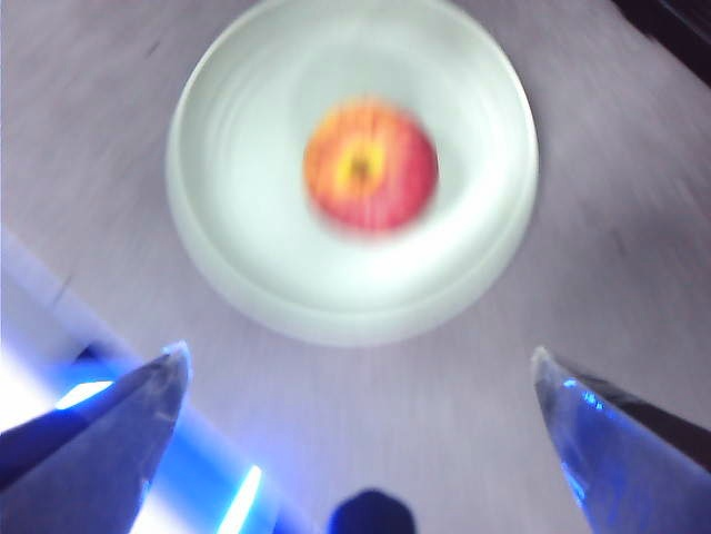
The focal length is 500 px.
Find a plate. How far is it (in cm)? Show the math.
Pixel: (322, 284)
Edge pixels: (167, 172), (537, 172)
Size in the image = 537 - 167 = 370 px
True size ≈ 21.5 cm
Distance = focal length * true size / size in the image = 500 * 21.5 / 370 = 29.1 cm
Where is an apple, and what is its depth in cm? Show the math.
Pixel: (369, 155)
Edge pixels: (311, 136), (430, 196)
Size in the image = sqrt((430 - 311)^2 + (196 - 136)^2) = 133 px
True size ≈ 6.3 cm
Distance = focal length * true size / size in the image = 500 * 6.3 / 133 = 23.7 cm
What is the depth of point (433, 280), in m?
0.289
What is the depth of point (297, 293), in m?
0.295
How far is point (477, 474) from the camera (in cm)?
29.2
